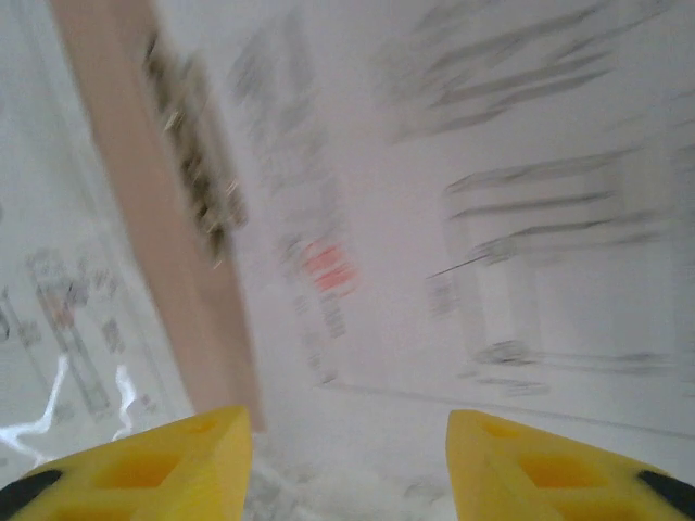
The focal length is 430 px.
**Question:** Is the spot at pixel (213, 473) further back in the scene than the spot at pixel (646, 277)? Answer yes or no.
**Answer:** no

**Question:** Tell which is farther away: the spot at pixel (99, 448) or the spot at pixel (313, 398).
**Answer:** The farther one is the spot at pixel (313, 398).

**Question:** Estimate, in the real 3D scene, the distance from the spot at pixel (213, 473) to the spot at pixel (243, 401).
**Answer:** It comes to 17.2 cm.

